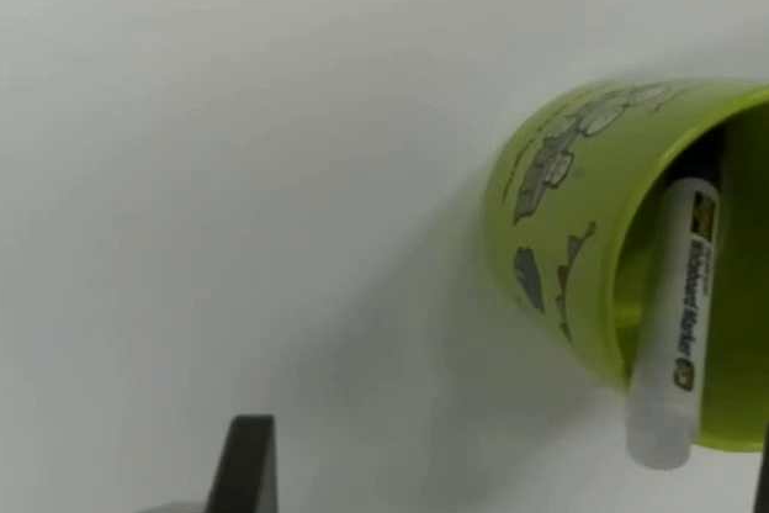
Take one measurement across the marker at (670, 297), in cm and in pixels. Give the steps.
Real span ~ 1.4 cm
Opposite edges: (649, 295), (710, 302)
Span in the image = sqrt((710 - 649)**2 + (302 - 295)**2) = 61 px
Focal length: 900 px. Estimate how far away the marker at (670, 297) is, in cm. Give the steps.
Distance = focal length * real span / span in the image = 900 * 1.4 / 61 = 20.7 cm
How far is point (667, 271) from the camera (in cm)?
22.5
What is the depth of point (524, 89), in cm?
28.7
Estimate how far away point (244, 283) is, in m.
0.29
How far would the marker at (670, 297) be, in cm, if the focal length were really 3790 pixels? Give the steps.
Distance = focal length * real span / span in the image = 3790 * 1.4 / 61 = 87.0 cm
